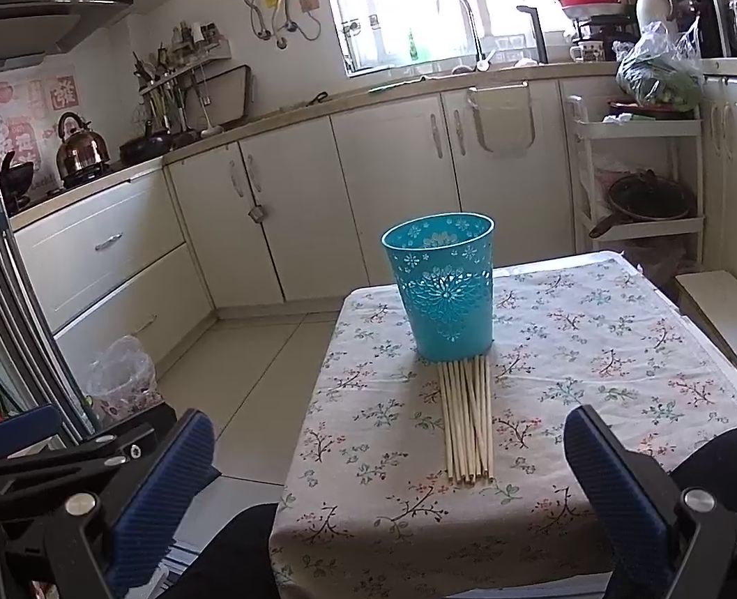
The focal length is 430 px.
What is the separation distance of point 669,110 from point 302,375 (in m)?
1.325

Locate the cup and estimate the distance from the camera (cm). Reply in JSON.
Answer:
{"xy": [445, 285], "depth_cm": 47.5}

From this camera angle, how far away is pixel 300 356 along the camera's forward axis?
57.73 inches

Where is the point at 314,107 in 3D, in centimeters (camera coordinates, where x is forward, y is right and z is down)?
(132.5, -18.4, -63.9)

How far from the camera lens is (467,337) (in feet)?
1.675

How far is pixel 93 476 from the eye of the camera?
4.22 inches

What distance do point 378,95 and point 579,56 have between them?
73.5cm

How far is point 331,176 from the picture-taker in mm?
1426

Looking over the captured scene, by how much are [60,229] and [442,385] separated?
1261mm

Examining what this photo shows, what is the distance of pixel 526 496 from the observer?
0.316 m

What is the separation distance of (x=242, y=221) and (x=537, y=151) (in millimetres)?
1094

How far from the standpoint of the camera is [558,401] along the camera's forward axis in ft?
1.356

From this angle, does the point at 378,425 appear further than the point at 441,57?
No

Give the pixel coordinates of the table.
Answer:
(598,399)

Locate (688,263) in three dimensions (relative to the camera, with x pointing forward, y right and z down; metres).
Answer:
(1.017, 0.948, -0.103)

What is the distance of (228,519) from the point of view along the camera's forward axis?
2.866ft

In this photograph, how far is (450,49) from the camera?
1614 millimetres

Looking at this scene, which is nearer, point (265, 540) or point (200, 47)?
point (265, 540)

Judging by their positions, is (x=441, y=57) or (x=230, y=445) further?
(x=441, y=57)

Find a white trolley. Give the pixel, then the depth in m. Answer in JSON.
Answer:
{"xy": [640, 176], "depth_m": 1.056}
